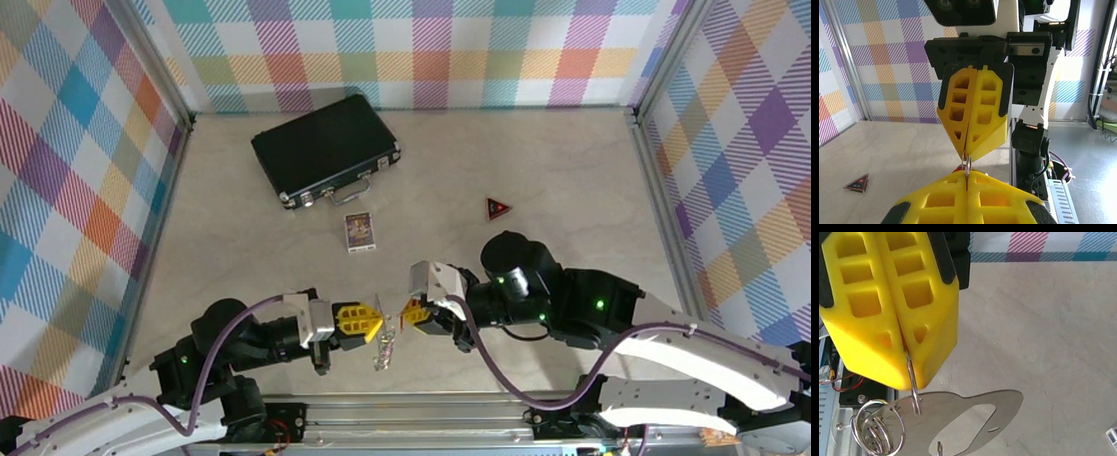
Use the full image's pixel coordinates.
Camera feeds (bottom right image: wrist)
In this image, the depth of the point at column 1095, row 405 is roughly 46.9 centimeters.
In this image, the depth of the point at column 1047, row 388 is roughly 48.0 centimeters.
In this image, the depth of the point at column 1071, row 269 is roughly 70.3 centimeters.
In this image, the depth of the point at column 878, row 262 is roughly 10.3 centimeters.
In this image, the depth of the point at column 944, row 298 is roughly 10.3 centimeters.
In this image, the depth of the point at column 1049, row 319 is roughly 58.5 centimeters.
